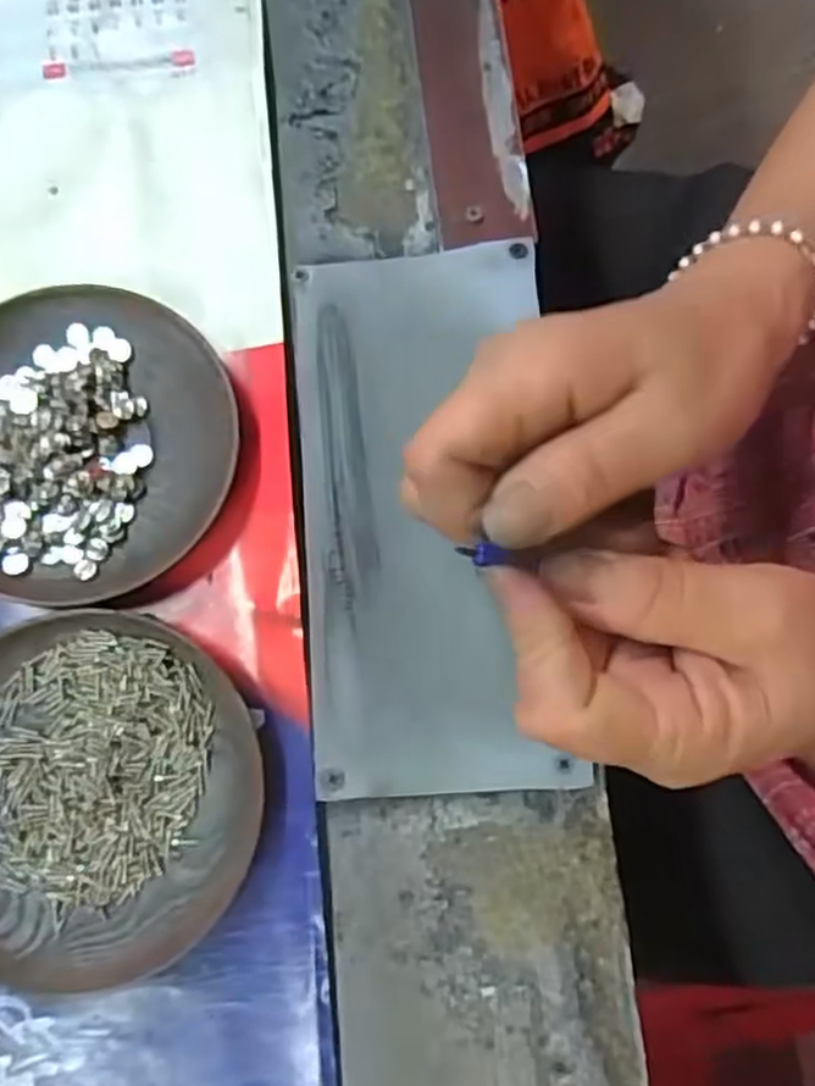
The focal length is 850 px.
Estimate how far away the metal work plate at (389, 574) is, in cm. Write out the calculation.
Opposite edges: (421, 254), (456, 792)
Physical size: about 19.4 cm
Apparent size = sqrt((456 - 421)^2 + (792 - 254)^2) = 539 px
Distance from the camera = focal length * physical size / apparent size = 850 * 19.4 / 539 = 30.6 cm
